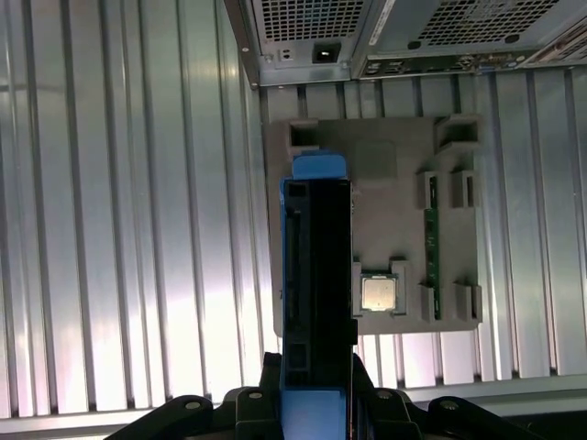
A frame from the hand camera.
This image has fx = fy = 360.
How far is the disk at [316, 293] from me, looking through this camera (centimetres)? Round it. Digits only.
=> 12
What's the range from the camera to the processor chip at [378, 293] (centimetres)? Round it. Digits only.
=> 35
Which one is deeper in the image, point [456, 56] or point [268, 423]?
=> point [456, 56]
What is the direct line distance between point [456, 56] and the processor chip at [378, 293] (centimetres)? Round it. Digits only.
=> 23
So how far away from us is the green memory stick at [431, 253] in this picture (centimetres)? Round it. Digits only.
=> 35
